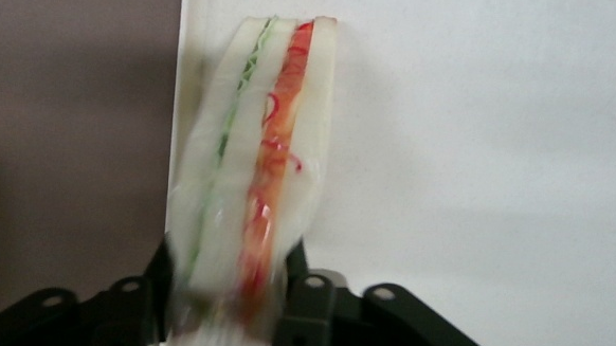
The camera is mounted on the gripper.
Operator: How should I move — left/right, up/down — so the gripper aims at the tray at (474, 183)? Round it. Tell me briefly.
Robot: Translate 12 cm right and 1 cm up.
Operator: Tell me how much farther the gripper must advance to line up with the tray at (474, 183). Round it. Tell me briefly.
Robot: Around 6 cm to go.
